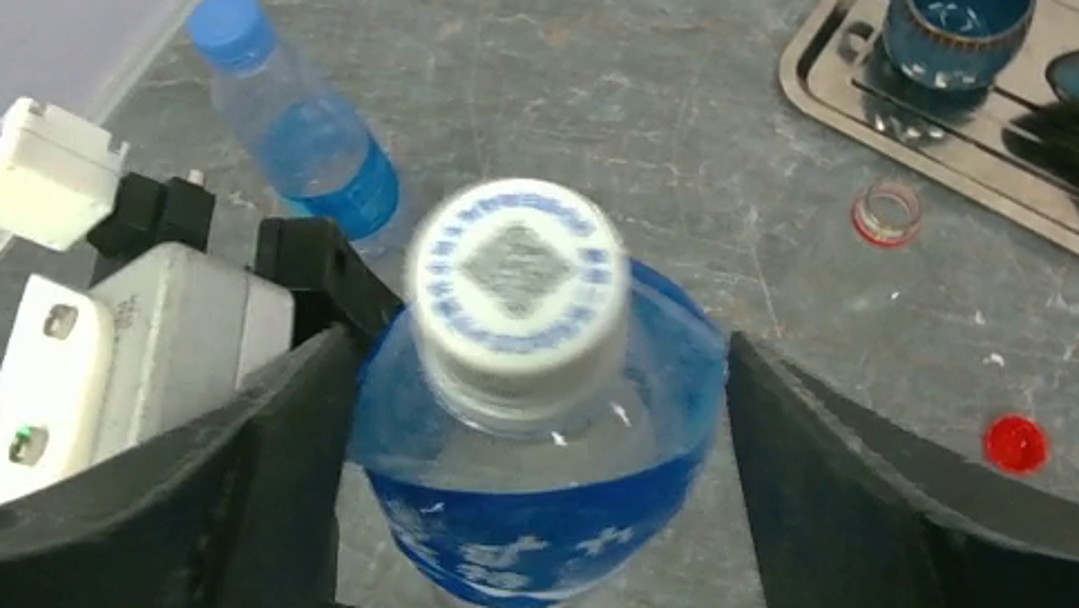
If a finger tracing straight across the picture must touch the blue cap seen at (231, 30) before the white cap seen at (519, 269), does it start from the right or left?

left

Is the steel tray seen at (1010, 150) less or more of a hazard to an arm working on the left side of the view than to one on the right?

less

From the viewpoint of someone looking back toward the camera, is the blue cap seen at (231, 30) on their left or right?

right

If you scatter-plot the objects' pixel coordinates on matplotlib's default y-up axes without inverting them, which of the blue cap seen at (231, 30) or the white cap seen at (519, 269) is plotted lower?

the blue cap

